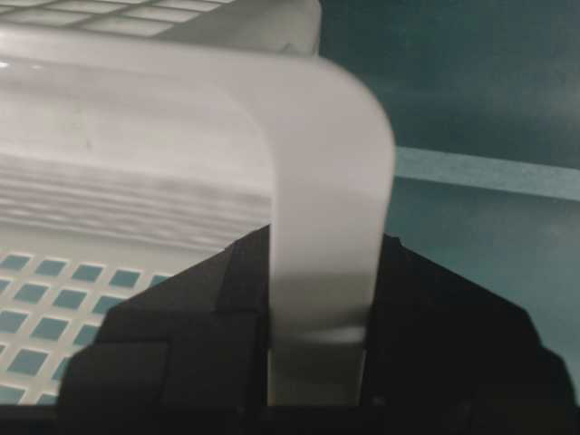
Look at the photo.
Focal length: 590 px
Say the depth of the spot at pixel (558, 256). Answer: ~22.1 centimetres
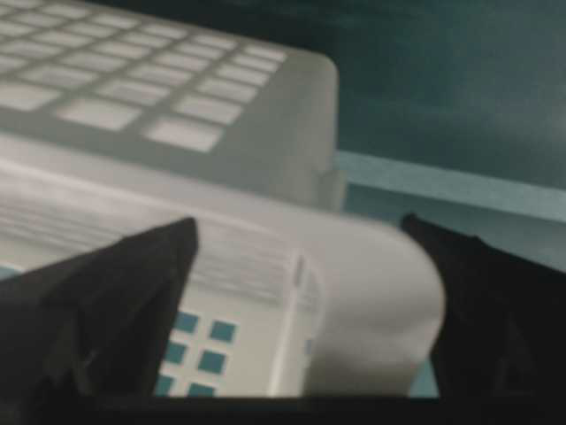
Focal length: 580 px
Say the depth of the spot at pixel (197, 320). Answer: ~23.9 centimetres
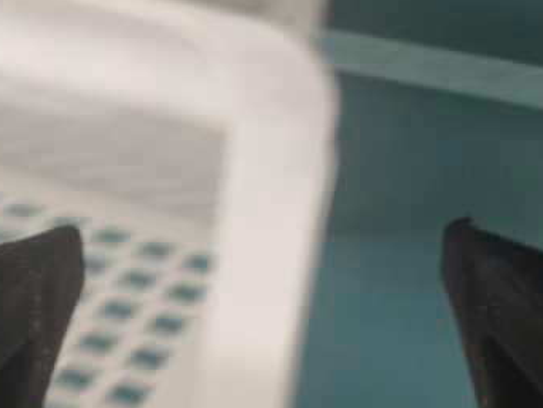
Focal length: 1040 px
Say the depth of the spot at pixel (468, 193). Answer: ~31.4 centimetres
